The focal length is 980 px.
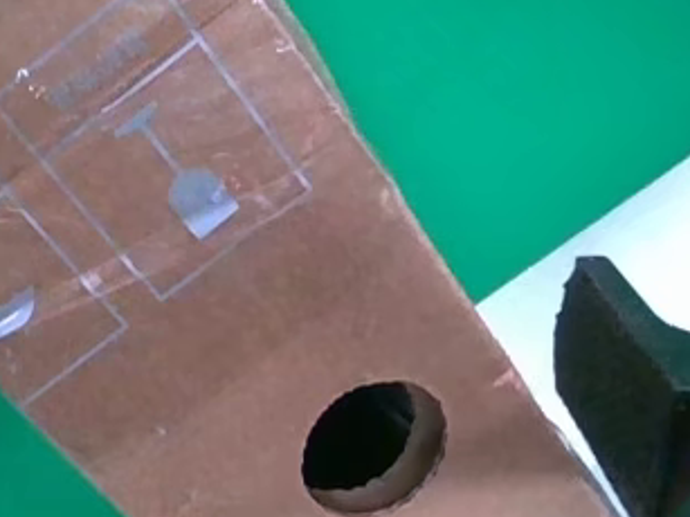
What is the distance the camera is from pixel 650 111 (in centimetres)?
43.8

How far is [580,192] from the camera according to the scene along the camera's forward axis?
0.443 m

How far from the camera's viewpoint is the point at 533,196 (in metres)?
0.435

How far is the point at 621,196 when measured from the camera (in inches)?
17.79

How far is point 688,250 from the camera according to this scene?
500 millimetres

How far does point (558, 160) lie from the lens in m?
0.432
